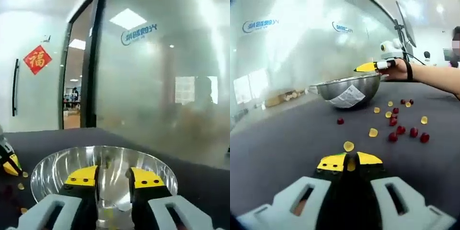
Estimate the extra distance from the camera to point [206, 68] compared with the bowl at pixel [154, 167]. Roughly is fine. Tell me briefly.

Depth difference is 12 centimetres.

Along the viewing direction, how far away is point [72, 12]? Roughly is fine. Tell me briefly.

Around 135 centimetres.

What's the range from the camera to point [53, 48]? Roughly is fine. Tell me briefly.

The depth is 148 centimetres.

